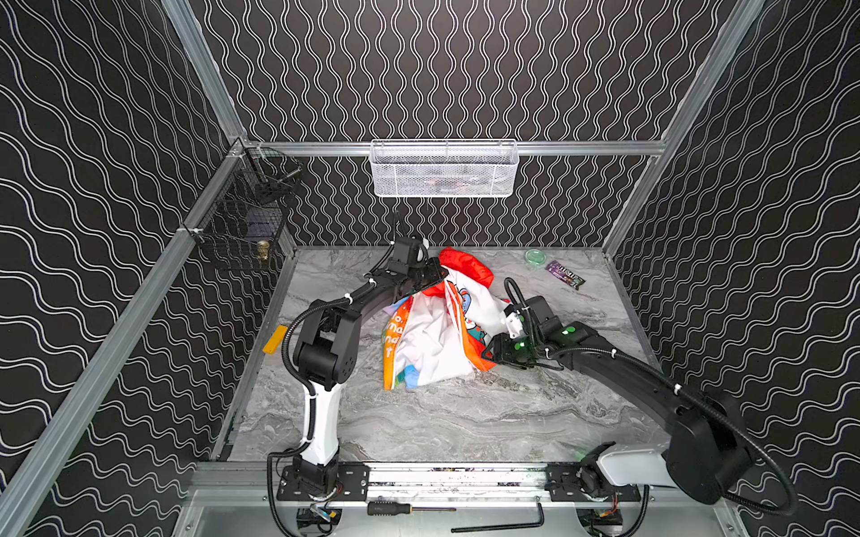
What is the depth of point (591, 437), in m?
0.823
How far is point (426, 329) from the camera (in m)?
0.956
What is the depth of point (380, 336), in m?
0.990
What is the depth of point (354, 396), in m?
0.886
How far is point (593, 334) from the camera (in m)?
0.598
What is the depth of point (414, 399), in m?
0.880
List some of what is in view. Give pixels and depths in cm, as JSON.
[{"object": "green round lid", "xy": [537, 259], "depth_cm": 118.0}, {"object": "black allen key", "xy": [540, 507], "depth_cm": 72.2}]
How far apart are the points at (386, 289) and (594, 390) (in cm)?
62.7
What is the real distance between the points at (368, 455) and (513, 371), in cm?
43.6
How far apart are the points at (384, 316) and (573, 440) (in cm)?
60.9
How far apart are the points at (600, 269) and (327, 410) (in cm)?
99.7
